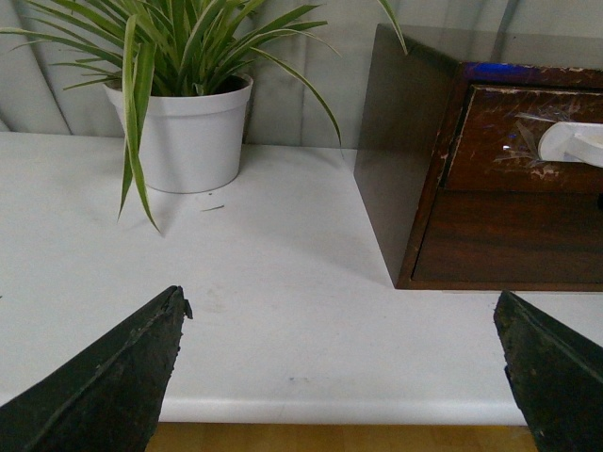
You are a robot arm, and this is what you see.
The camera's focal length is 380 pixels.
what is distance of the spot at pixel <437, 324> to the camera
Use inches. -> It's roughly 13.0 in from the lens.
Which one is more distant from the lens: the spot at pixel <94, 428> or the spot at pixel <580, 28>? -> It would be the spot at pixel <580, 28>.
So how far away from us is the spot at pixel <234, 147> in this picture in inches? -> I'd say 19.8 in.
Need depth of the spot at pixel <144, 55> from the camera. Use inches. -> Somewhere near 14.7 in.
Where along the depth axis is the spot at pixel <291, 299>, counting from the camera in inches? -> Looks like 13.6 in.
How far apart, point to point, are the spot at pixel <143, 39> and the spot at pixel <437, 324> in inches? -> The distance is about 16.3 in.
